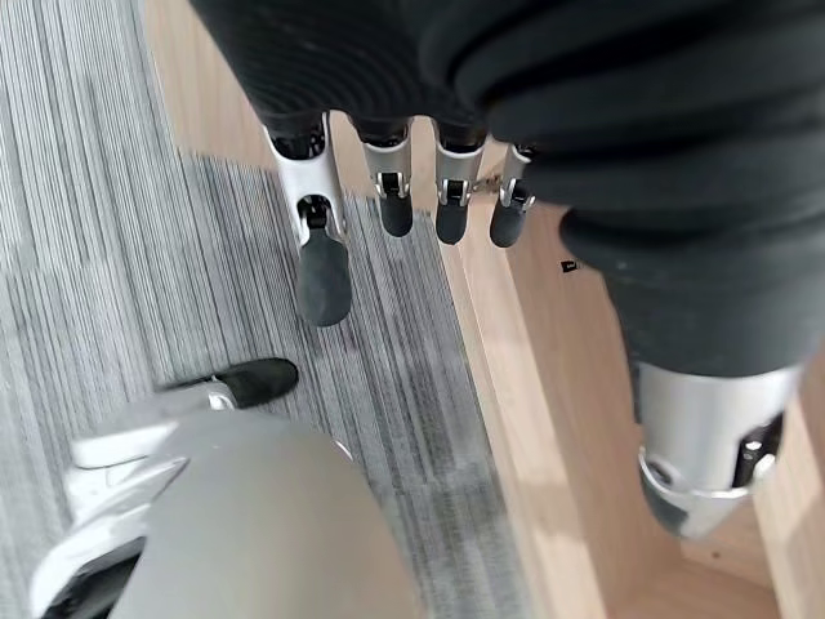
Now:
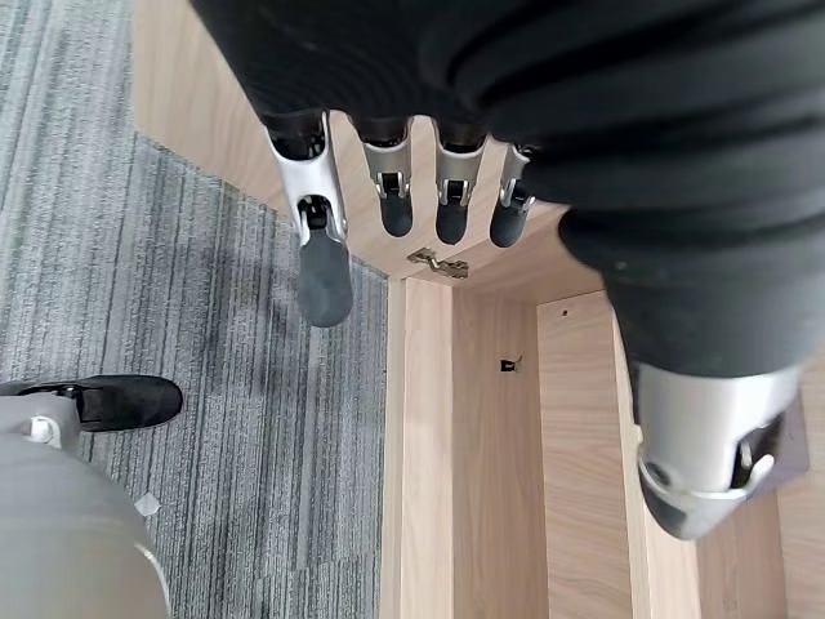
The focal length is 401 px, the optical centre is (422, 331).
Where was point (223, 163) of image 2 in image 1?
[259, 155]
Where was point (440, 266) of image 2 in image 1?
[480, 186]
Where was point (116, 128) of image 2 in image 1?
[161, 151]
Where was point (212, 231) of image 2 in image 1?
[269, 220]
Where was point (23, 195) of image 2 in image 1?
[116, 234]
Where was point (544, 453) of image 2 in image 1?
hidden
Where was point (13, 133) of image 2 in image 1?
[86, 185]
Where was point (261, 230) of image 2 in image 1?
hidden
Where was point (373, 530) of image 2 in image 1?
[481, 440]
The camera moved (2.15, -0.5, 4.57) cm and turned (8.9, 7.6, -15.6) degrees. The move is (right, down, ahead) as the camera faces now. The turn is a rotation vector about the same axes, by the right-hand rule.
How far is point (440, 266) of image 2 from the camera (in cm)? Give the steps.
In image 1: (480, 186)
Lens distortion: small
Without the rotation = (480, 186) rotated by (-8.9, -7.6, 15.6) degrees = (452, 267)
Shift in x = 452 - 440 = 12 px
Pixels from centre = 452 - 422 = 30 px
Depth = (focal length * move right - pixels from centre * move ahead) / shift = (401 * 2.15 - 30 * 4.57) / 12 = (862.15 - 137.1) / 12 = 725.05 / 12 = 60.4 cm
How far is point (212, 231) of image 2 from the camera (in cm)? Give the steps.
In image 1: (269, 220)
Lens distortion: small
Without the rotation = (269, 220) rotated by (-8.9, -7.6, 15.6) degrees = (241, 235)
Shift in x = 241 - 212 = 29 px
Pixels from centre = 241 - 422 = -181 px
Depth = (focal length * move right - pixels from centre * move ahead) / shift = (401 * 2.15 - (-181) * 4.57) / 29 = (862.15 - (-827.17)) / 29 = 1689.32 / 29 = 58.3 cm
